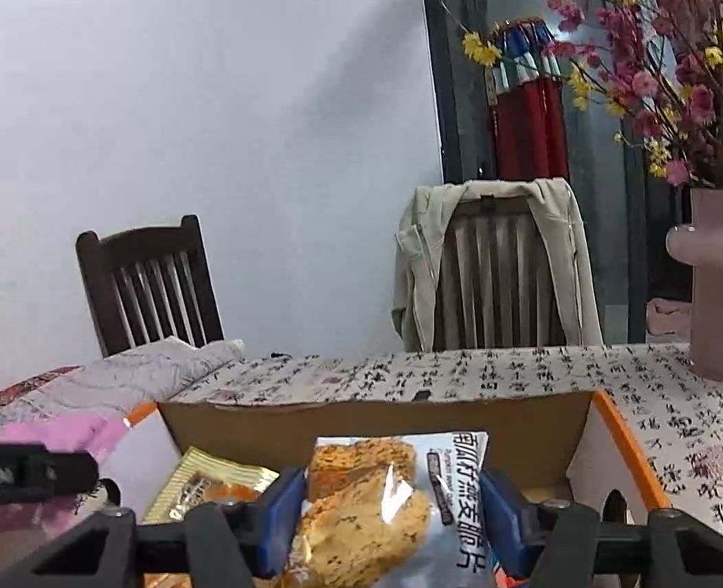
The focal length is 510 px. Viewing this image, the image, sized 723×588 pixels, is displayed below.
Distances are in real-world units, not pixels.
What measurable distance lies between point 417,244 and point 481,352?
769 millimetres

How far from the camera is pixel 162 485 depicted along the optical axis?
343mm

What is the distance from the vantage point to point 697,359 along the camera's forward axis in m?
0.466

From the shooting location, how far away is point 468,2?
5.920ft

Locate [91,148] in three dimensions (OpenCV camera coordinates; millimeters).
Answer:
(-570, -322, 948)

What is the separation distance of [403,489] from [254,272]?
60.59 inches

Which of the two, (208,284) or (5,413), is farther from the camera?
(208,284)

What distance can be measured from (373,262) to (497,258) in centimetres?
66.5

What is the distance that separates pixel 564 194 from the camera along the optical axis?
1.248m

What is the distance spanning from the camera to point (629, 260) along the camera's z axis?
1895mm

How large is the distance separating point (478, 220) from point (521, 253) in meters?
0.145

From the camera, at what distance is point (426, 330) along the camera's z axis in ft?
4.513

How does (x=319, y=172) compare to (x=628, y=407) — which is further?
(x=319, y=172)

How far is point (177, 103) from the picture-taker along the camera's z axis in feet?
4.081

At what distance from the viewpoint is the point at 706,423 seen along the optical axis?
35.5 cm

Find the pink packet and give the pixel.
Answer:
(68, 434)

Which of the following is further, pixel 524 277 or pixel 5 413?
pixel 524 277

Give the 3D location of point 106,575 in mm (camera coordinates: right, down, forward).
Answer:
(-39, 41, 62)
